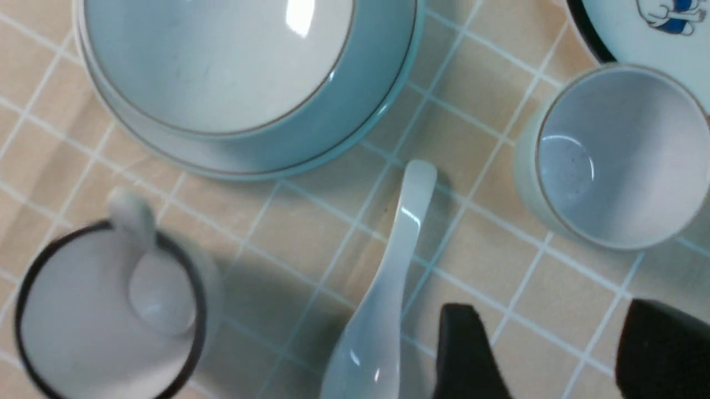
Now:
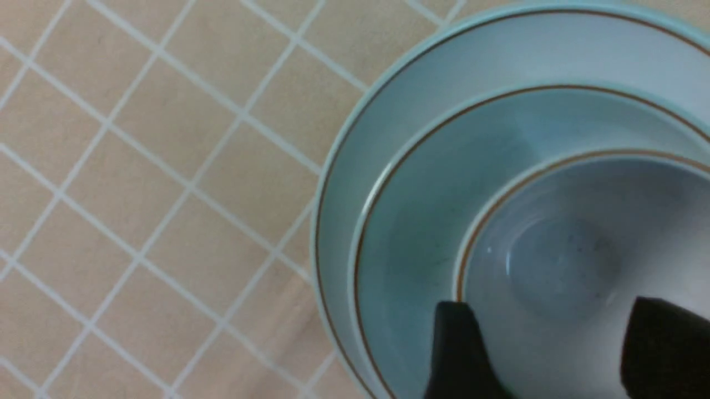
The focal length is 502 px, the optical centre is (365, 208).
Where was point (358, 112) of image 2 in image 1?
out of view
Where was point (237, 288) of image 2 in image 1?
[31, 85]
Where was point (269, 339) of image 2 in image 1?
[61, 121]
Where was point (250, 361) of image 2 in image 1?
[49, 141]
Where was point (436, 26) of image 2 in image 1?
out of view
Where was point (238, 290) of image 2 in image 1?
[32, 87]
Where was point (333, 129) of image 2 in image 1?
out of view
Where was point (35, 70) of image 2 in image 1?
out of view
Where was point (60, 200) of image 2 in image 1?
out of view
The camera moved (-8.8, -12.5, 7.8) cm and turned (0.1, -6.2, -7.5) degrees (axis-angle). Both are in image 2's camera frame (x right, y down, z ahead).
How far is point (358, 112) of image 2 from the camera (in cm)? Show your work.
Match in image 1: out of view, so can't triangulate
Depth: about 19.3 cm
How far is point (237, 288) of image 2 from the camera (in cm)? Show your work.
Match in image 1: (31, 85)
Lens distortion: small
Corrected for the turn = (31, 85) rotated by (-0.1, 6.2, 7.5) degrees = (122, 57)
Parallax in y = 57 - 288 = -231 px
Pixels from centre = 57 - 208 = -151 px
Depth = (focal length * move down - pixels from centre * move ahead) / parallax = (502 * (-12.5) - (-151) * 7.8) / (-231) = (-6275 - (-1177.8)) / (-231) = -5097.2 / (-231) = 22.1 cm
